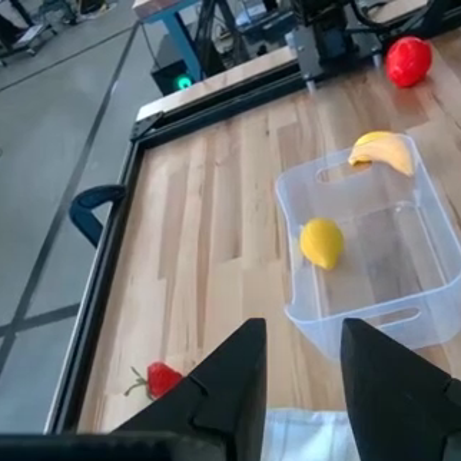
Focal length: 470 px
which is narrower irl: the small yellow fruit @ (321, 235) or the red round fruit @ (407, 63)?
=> The small yellow fruit.
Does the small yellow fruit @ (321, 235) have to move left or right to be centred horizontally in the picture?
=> Left.
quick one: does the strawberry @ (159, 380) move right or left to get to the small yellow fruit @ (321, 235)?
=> Right.
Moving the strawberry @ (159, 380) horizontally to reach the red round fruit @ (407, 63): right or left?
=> Right.
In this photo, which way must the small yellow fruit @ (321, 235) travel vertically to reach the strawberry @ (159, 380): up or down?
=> Down.
